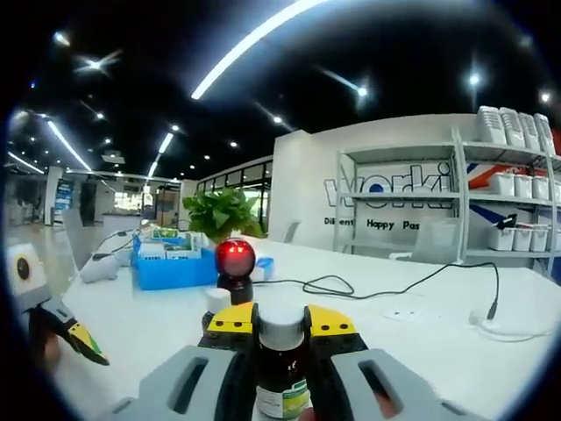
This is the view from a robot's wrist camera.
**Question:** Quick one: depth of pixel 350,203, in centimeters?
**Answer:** 253.9 centimeters, roughly.

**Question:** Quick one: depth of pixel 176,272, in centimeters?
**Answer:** 37.4 centimeters, roughly.

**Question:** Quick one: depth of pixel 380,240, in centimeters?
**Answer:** 224.9 centimeters, roughly.

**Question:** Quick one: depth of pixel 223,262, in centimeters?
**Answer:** 34.4 centimeters, roughly.

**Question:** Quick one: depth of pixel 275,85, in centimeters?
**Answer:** 229.9 centimeters, roughly.

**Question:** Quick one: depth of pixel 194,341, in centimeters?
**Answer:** 20.1 centimeters, roughly.

